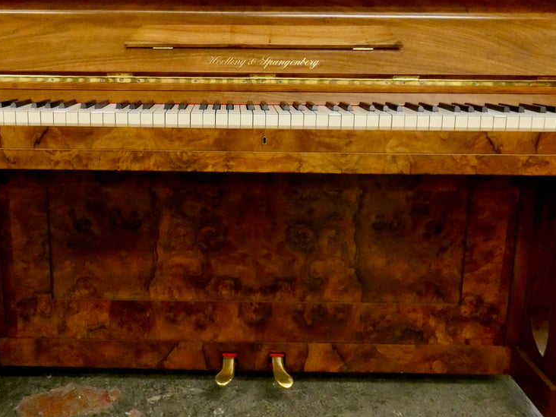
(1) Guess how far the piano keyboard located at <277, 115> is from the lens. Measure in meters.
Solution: 1.036 m
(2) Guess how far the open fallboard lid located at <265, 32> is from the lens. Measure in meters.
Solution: 1.214 m
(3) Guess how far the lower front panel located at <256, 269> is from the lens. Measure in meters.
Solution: 1.339 m
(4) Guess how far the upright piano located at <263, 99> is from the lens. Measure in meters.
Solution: 1.180 m
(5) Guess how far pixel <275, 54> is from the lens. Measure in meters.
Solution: 1.200 m
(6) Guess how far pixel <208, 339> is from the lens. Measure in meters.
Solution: 1.364 m
